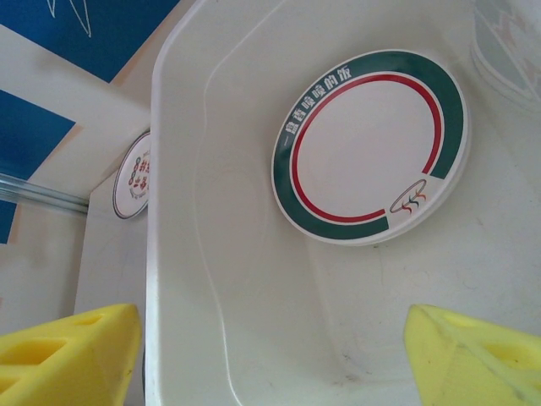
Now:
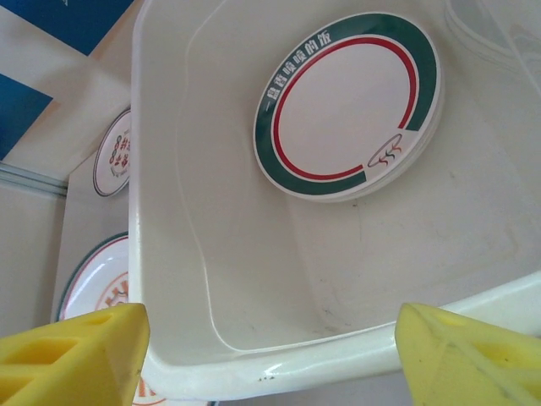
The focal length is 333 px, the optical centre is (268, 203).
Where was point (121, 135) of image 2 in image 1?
[140, 157]
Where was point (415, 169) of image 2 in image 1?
[440, 213]
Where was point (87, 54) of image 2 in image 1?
[108, 81]
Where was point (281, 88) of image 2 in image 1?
[300, 122]
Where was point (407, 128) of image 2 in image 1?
[431, 173]
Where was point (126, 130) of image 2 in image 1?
[145, 152]
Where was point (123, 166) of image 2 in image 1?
[142, 188]
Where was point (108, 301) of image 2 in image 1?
hidden
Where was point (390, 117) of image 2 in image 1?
[413, 160]
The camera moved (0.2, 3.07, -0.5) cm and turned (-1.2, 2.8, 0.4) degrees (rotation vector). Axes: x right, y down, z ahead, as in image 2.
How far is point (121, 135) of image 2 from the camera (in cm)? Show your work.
Same point in image 1: (140, 157)
Lens distortion: small
Corrected for the turn = (140, 157) rotated by (1.2, -2.8, -0.4) degrees = (120, 150)
Shift in y = 150 - 135 = 15 px
Pixels from centre = 150 - 203 = -53 px
Depth = (focal length × move down - pixels from centre × move ahead) / shift = (333 × 3.07 - (-53) × (-0.5)) / 15 = (1022.31 - 26.5) / 15 = 995.81 / 15 = 66.4 cm
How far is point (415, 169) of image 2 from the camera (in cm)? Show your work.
Same point in image 1: (440, 213)
Lens distortion: small
Corrected for the turn = (440, 213) rotated by (1.2, -2.8, -0.4) degrees = (420, 205)
Shift in y = 205 - 169 = 36 px
Pixels from centre = 205 - 203 = 2 px
Depth = (focal length × move down - pixels from centre × move ahead) / shift = (333 × 3.07 - 2 × (-0.5)) / 36 = (1022.31 - (-1)) / 36 = 1023.31 / 36 = 28.4 cm
